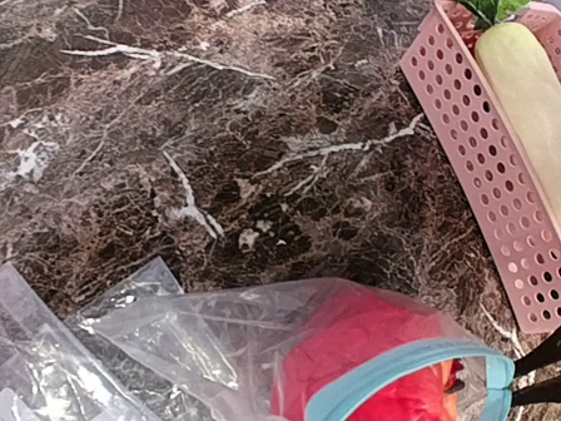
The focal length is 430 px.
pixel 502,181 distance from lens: 29.3cm
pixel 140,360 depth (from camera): 23.8cm
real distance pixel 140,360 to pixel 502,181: 28.0cm
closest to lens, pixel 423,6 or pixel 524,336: pixel 524,336
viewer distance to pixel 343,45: 36.2cm
